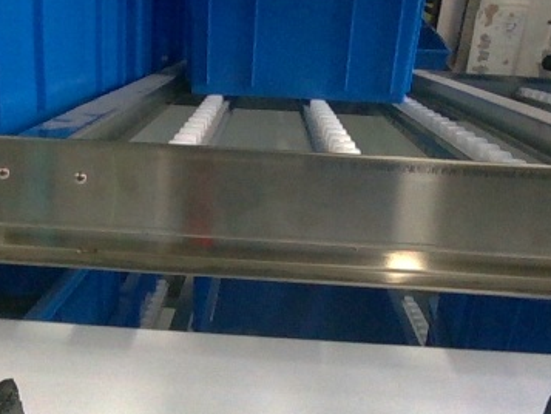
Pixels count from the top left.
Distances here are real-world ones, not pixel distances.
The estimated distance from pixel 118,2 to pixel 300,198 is 46.6 cm.
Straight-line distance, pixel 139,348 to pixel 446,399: 24.9 cm.
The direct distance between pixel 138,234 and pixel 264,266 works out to 9.8 cm.
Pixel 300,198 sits 44.2 cm from the camera.
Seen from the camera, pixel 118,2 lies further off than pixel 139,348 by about 27.4 cm.
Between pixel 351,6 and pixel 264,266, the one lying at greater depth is pixel 351,6.
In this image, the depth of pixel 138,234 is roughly 45.1 cm.
